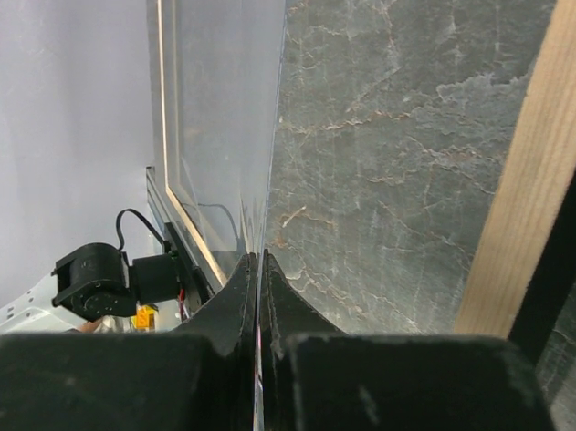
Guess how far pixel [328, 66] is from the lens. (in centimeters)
The camera is 19.0 centimeters from pixel [328, 66].

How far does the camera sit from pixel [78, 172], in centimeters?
The camera is 69.9 centimeters from pixel [78, 172].

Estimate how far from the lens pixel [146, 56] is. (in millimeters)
About 665 millimeters from the camera.

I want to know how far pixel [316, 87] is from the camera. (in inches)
Roughly 7.9 inches from the viewpoint.

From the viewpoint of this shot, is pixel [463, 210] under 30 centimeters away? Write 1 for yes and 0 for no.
1

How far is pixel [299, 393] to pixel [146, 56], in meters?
Just about 0.739 meters.

